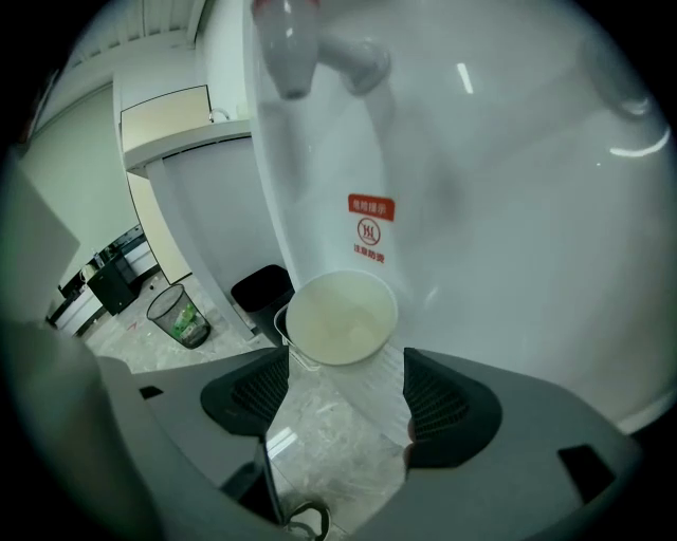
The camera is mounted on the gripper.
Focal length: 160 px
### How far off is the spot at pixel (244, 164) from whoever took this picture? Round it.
0.42 m

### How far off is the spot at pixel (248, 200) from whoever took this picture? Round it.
0.49 m

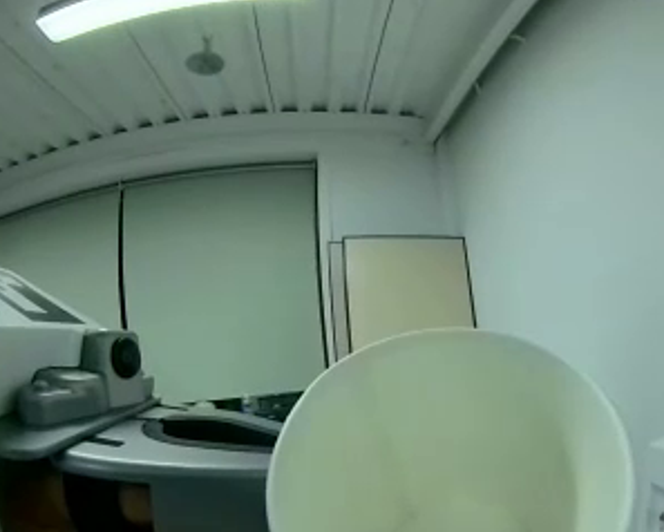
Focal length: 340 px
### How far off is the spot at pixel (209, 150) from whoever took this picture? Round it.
2.88 m

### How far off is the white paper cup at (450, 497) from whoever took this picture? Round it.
0.08 m

